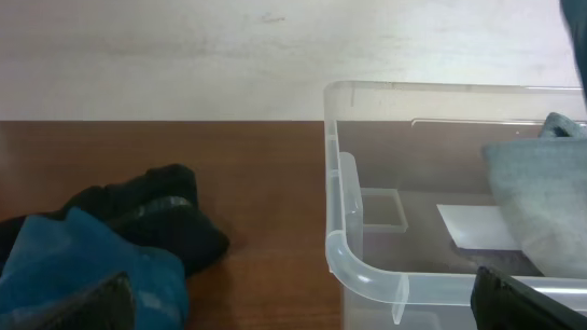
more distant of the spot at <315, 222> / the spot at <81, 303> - the spot at <315, 222>
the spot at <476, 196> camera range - 41 centimetres
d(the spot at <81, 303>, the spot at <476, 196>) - 43 centimetres
